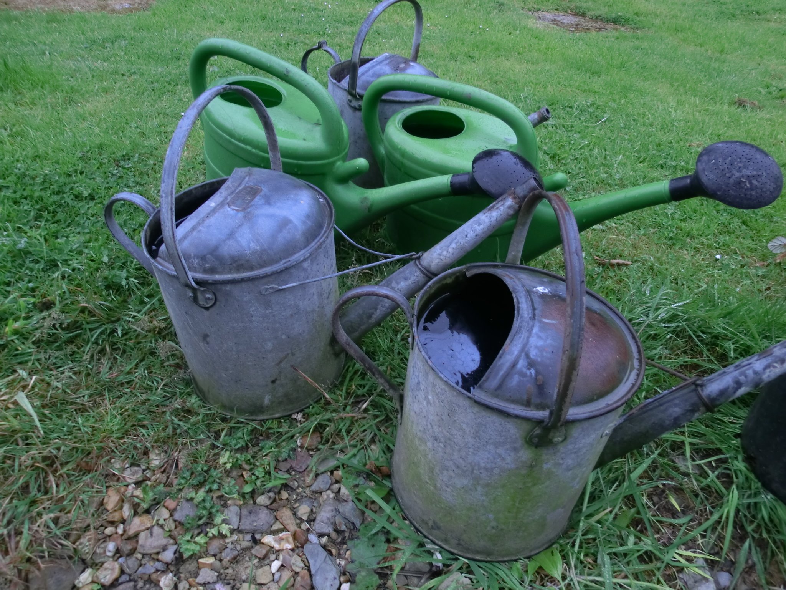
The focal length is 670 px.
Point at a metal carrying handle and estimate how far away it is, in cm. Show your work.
Position in the image: (571, 304)
Endpoints: (552, 193), (562, 438)
Span in pixels = sqrt((562 - 552)^2 + (438 - 193)^2) = 245 px
True span ≈ 22.3 cm
Depth = focal length * true span / span in pixels = 670 * 22.3 / 245 = 61.0 cm
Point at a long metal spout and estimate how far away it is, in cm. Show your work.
Position in the image: (434, 261)
Endpoints: (346, 330), (536, 184)
Span in pixels = sqrt((536 - 346)^2 + (330 - 184)^2) = 240 px
True span ≈ 30.4 cm
Depth = focal length * true span / span in pixels = 670 * 30.4 / 240 = 84.9 cm
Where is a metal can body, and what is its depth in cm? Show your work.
Position in the image: (255, 329)
Endpoints: (152, 218), (317, 397)
Span in pixels = sqrt((317 - 152)^2 + (397 - 218)^2) = 243 px
True span ≈ 32.7 cm
Depth = focal length * true span / span in pixels = 670 * 32.7 / 243 = 90.2 cm
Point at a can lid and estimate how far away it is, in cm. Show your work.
Position in the image: (252, 226)
Endpoints: (158, 259), (329, 201)
Span in pixels = sqrt((329 - 158)^2 + (259 - 201)^2) = 181 px
True span ≈ 22.5 cm
Depth = focal length * true span / span in pixels = 670 * 22.5 / 181 = 83.3 cm
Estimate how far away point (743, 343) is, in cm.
110.5
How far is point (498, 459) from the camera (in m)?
0.724
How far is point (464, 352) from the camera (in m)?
0.784
